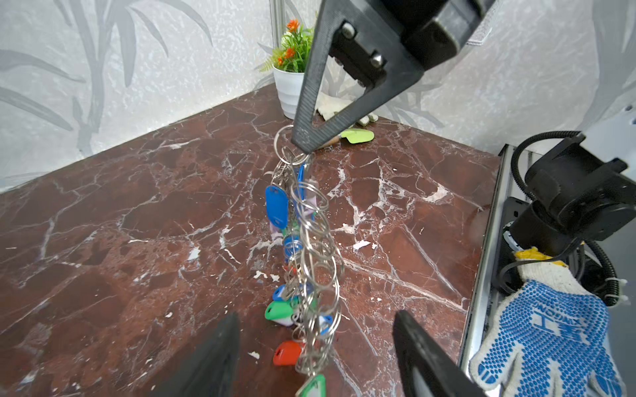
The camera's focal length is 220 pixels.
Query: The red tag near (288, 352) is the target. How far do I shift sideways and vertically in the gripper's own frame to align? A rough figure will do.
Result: You'd move 0.03 m left and 0.15 m down.
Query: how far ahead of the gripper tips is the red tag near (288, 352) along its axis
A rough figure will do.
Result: About 0.08 m.
